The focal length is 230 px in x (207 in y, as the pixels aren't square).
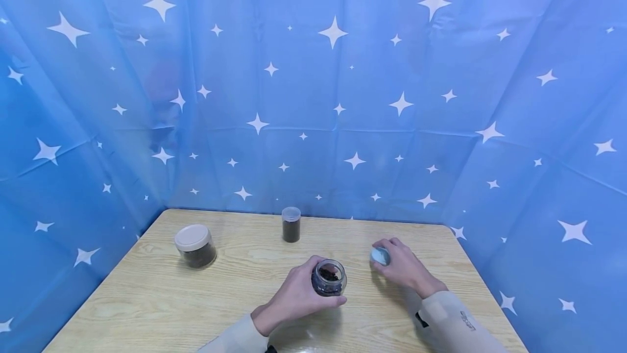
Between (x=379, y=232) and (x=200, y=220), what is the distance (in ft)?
1.941

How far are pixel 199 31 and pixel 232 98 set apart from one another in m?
0.161

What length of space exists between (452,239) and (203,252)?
0.757m

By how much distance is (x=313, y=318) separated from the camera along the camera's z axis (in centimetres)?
53.7

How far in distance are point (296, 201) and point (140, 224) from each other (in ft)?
1.587

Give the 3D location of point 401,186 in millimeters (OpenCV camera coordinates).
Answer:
(299, 35, 730)

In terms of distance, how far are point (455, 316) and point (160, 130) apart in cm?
84.7

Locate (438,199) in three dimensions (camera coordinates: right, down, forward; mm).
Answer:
(426, 83, 749)

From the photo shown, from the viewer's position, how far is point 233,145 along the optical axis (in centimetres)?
66.6

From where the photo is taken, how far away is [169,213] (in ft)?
2.624

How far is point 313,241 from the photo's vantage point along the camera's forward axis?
722mm

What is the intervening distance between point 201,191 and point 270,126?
1.166ft

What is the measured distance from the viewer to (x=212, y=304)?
0.544 m

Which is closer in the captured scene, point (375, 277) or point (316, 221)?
point (375, 277)

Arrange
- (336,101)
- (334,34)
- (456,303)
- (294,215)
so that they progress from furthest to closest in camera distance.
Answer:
(294,215), (336,101), (334,34), (456,303)

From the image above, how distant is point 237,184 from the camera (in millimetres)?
750

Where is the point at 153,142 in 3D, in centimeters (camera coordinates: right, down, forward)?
(-45.2, -11.2, 68.3)

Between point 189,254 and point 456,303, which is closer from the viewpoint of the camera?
point 456,303

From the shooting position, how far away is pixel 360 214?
0.789 m

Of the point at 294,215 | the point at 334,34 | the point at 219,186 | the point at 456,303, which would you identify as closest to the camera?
the point at 456,303

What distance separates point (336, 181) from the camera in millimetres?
733

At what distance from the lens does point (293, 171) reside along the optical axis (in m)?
0.716

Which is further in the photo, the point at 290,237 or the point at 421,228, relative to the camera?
the point at 421,228
